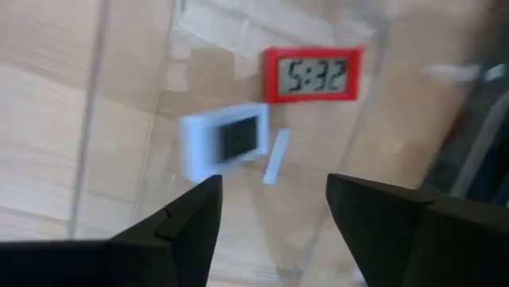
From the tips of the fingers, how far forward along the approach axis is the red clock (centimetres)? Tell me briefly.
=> Approx. 7.8 cm.
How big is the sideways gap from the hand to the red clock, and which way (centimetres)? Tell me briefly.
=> 2.7 cm right.
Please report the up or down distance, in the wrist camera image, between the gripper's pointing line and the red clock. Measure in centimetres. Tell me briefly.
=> Just 3.8 cm up.
